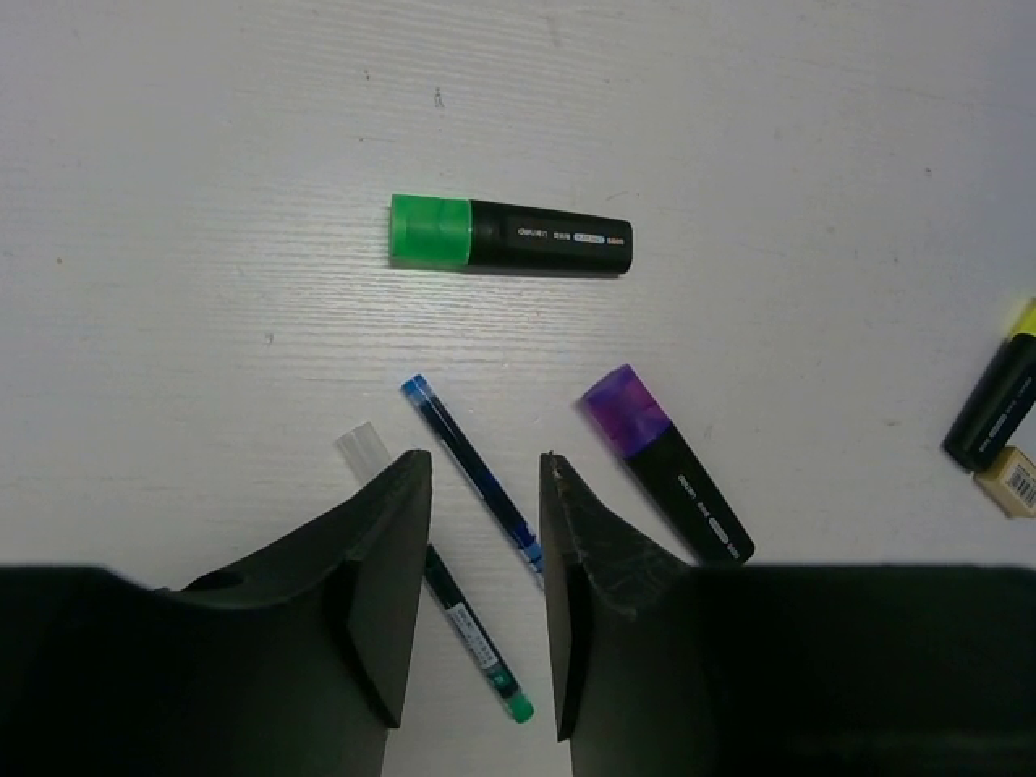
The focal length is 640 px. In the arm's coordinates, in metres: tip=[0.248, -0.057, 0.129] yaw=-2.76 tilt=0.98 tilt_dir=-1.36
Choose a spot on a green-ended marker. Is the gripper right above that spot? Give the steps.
Green-ended marker: at (437, 233)
Spot straight below the gripper: (422, 456)
Gap right in the image ≈ 0.003 m
Gap up in the image ≈ 0.090 m
Image right, in the arm's axes = (cos(yaw), sin(yaw)) = (cos(-2.76), sin(-2.76)) = (-0.928, -0.372)
Image up, in the arm's axes = (-sin(yaw), cos(yaw)) = (0.372, -0.928)
Move = gap right * image right + gap up * image up = 0.003 * (-0.928, -0.372) + 0.090 * (0.372, -0.928) = (0.031, -0.085) m
Target = tip + move = (0.248, -0.057) + (0.031, -0.085) = (0.279, -0.142) m
Distance to move = sqrt(0.031^2 + (-0.085)^2) = 0.090 m
Lined up (within 0.02 m)? 0.090 >= 0.02, so no
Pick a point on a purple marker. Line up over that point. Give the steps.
Purple marker: at (641, 436)
Spot straight below the gripper: (422, 456)
Gap right in the image ≈ 0.091 m
Gap up in the image ≈ 0.009 m
Image right, in the arm's axes = (cos(yaw), sin(yaw)) = (cos(-2.76), sin(-2.76)) = (-0.928, -0.372)
Image up, in the arm's axes = (-sin(yaw), cos(yaw)) = (0.372, -0.928)
Move = gap right * image right + gap up * image up = 0.091 * (-0.928, -0.372) + 0.009 * (0.372, -0.928) = (-0.081, -0.042) m
Target = tip + move = (0.248, -0.057) + (-0.081, -0.042) = (0.167, -0.099) m
Distance to move = sqrt((-0.081)^2 + (-0.042)^2) = 0.091 m
Lined up already (within 0.02 m)? 0.091 >= 0.02, so no
